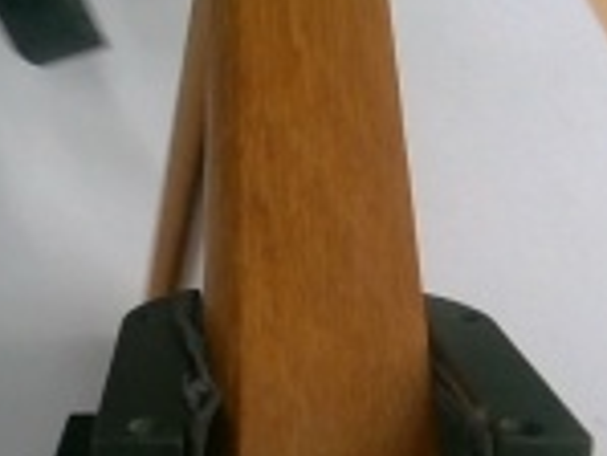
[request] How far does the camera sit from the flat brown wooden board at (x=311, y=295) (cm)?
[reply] 8.8 cm
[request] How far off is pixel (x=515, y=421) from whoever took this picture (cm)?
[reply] 7.7 cm
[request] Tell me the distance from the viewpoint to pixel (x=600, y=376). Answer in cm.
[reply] 36.3 cm
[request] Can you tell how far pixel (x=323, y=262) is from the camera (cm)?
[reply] 9.1 cm
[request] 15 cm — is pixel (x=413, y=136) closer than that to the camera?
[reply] No
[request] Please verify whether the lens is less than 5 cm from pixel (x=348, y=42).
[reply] No
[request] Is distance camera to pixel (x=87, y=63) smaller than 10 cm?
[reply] No
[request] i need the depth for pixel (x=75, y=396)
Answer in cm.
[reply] 24.8 cm
